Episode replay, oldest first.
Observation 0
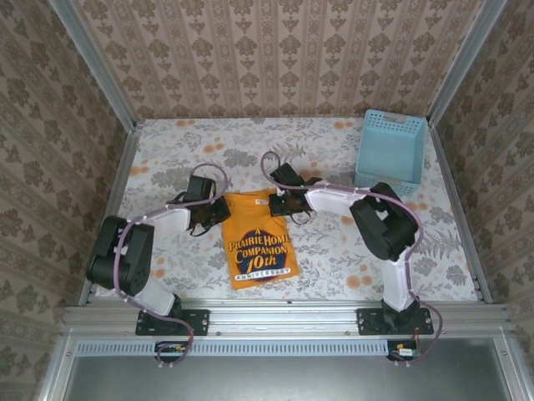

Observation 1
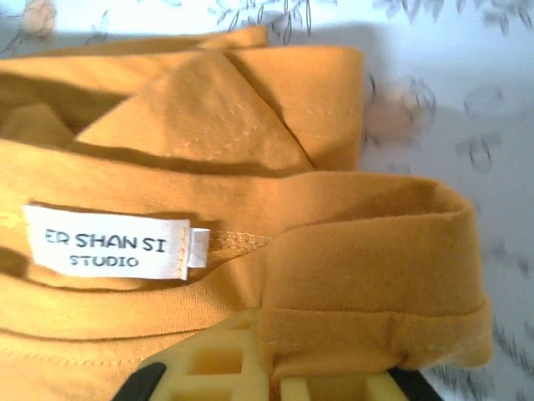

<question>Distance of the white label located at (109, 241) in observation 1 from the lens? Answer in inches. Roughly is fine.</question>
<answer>3</answer>
